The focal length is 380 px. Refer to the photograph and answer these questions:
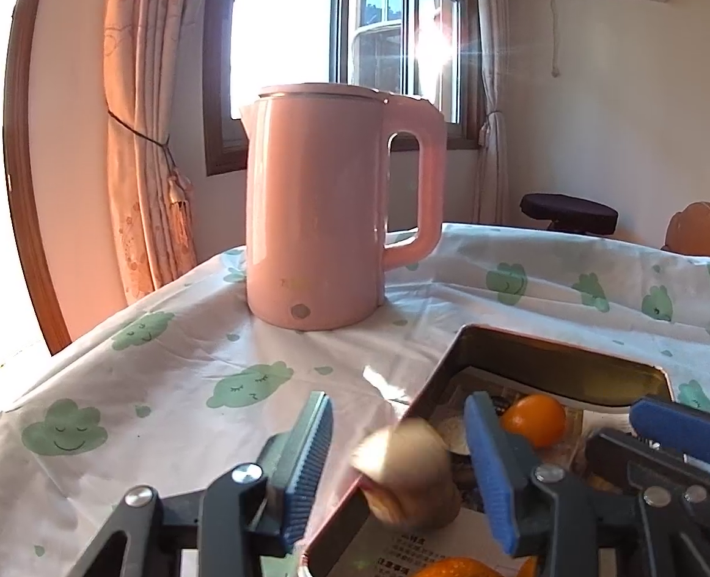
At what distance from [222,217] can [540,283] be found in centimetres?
90.9

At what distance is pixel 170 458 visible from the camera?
195 millimetres

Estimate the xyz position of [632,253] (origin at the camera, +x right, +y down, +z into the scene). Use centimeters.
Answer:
(33.0, -4.7, 35.7)

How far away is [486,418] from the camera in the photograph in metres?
0.10

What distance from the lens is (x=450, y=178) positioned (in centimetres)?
202.1

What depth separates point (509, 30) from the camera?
198.5cm

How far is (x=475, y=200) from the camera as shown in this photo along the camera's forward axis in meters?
2.29

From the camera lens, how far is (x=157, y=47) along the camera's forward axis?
24.49 inches

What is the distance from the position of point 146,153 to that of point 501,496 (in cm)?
88.2

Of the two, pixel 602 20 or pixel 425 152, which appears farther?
pixel 602 20

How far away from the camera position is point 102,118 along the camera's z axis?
646 mm

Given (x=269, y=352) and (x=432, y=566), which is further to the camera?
(x=269, y=352)

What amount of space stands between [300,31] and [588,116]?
1887mm

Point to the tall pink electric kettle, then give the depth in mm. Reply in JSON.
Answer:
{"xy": [324, 213], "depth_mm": 313}

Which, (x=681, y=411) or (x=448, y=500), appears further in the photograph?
(x=448, y=500)

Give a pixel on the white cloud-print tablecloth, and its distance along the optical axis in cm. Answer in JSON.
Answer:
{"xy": [162, 373], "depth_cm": 26.4}

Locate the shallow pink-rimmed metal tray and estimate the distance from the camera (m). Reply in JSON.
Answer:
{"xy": [472, 333], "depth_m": 0.248}

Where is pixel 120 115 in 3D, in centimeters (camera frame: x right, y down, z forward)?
(-53.4, -38.8, 64.9)

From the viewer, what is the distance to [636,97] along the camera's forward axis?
1643mm

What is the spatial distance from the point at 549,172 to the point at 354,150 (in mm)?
2400
